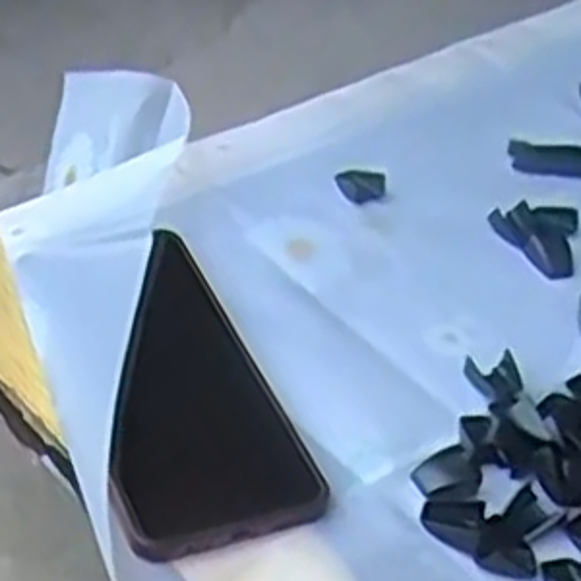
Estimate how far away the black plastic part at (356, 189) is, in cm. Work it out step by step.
Endpoints: (335, 182), (385, 182)
Actual size ≈ 2.6 cm
Size in the image = 385 - 335 = 50 px
Focal length ≈ 1190 px
Depth = focal length × actual size / size in the image = 1190 × 2.6 / 50 = 61.9 cm
